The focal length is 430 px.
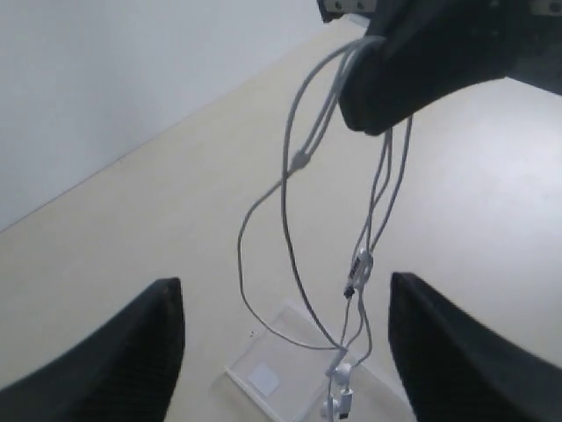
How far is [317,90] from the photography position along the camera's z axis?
2.804 feet

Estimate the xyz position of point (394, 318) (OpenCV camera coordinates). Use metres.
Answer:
(0.030, 0.033, 0.114)

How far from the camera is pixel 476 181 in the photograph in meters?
0.677

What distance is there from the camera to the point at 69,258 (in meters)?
0.591

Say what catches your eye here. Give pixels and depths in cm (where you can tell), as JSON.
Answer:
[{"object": "case", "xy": [272, 373], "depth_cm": 48.1}, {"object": "hanging cable", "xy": [286, 229]}]

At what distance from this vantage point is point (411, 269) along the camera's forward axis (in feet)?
1.873

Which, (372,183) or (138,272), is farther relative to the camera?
(372,183)

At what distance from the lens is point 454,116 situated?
791 millimetres

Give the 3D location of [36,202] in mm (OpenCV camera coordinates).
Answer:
(-358, 17, 644)

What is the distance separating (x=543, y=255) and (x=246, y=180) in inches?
16.97

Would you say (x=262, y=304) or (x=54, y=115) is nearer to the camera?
(x=262, y=304)

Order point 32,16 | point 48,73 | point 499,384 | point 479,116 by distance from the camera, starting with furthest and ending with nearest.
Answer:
point 479,116
point 48,73
point 32,16
point 499,384

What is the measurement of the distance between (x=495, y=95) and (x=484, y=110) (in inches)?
2.33

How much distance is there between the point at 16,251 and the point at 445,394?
25.66 inches

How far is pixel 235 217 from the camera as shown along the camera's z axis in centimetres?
63.6

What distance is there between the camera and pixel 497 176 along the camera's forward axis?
0.684m

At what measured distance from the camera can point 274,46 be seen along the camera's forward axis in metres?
0.890

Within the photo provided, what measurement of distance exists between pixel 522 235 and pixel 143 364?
24.86 inches
